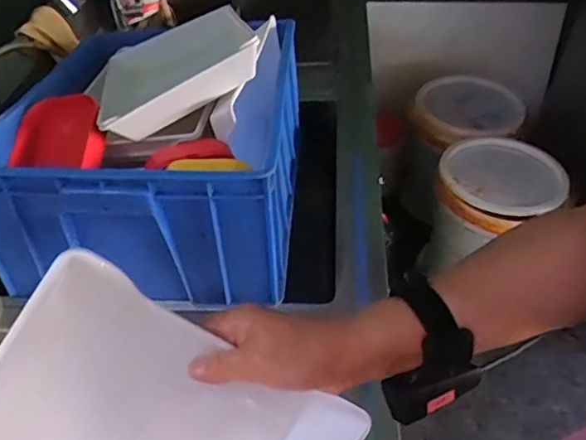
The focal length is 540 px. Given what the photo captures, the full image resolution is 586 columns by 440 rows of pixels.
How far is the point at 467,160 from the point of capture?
5.546 feet

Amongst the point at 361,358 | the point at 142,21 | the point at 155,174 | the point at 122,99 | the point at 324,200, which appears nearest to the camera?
the point at 361,358

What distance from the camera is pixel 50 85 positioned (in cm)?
109.1

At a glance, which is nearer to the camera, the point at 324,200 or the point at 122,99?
the point at 122,99

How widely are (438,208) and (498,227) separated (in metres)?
0.191

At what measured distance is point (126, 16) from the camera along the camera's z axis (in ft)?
4.567

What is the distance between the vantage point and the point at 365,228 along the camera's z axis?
827 mm

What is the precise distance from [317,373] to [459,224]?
1.344m

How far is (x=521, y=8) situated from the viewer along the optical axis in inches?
101.37

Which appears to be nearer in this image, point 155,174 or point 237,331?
point 237,331

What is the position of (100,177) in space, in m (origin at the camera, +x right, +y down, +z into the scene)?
(-0.223, -0.049, 0.626)

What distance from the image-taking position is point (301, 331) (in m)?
0.362

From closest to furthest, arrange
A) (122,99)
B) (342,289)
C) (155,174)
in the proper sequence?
(155,174), (342,289), (122,99)

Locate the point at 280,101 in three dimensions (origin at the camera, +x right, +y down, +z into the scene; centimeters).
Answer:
(-2.4, -22.2, 102.1)

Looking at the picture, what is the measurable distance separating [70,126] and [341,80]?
0.723 meters

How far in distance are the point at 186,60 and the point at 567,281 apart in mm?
794

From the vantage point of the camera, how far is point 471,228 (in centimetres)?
158.0

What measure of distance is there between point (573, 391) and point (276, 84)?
1.248m

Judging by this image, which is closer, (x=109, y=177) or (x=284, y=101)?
(x=109, y=177)

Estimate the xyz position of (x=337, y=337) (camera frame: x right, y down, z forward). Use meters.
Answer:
(0.030, 0.079, 0.364)

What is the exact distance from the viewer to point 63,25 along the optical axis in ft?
3.741

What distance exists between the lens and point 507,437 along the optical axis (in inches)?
60.24

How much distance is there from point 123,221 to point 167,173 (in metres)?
0.099
